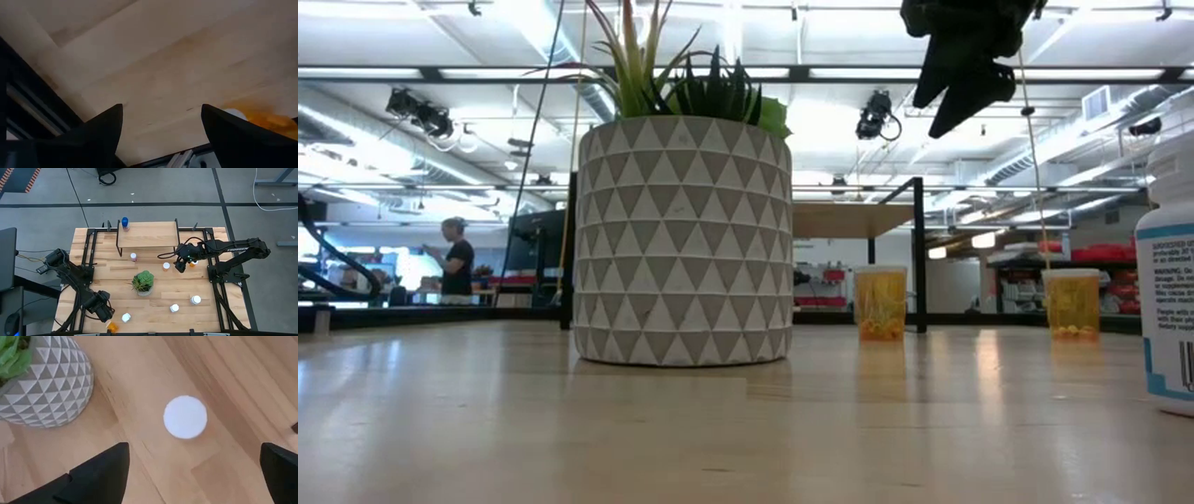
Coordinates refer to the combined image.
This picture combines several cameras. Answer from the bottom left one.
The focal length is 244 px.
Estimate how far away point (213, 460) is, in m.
0.302
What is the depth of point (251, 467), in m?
0.295
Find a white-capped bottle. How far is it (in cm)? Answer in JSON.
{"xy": [185, 417], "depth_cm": 24.8}
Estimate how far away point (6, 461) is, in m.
0.331
